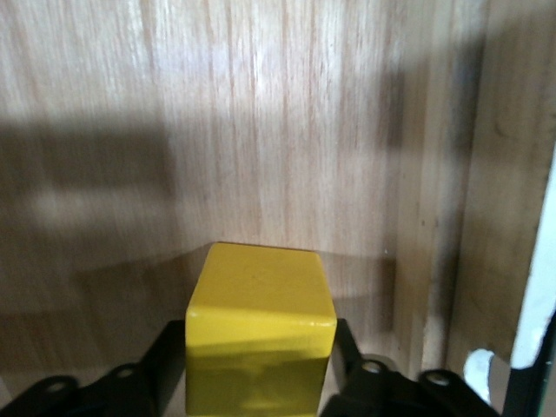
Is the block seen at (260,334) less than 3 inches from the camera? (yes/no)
no
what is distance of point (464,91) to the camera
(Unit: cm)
10.8 centimeters
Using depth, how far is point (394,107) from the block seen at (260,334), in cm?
10.1 centimeters
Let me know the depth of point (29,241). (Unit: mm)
156 millimeters
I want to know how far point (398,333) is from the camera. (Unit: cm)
16.4 centimeters
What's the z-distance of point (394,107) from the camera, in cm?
13.4 centimeters
